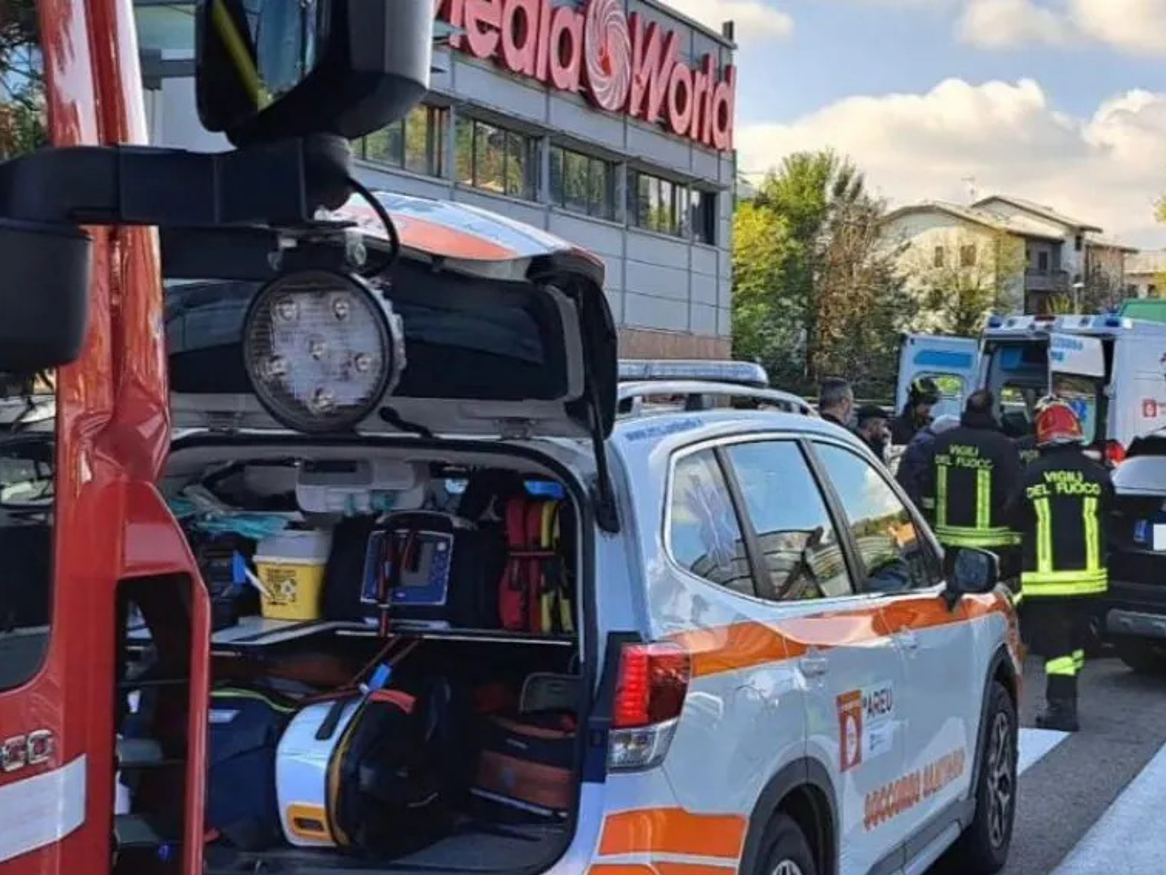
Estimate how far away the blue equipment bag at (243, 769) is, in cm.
400.4
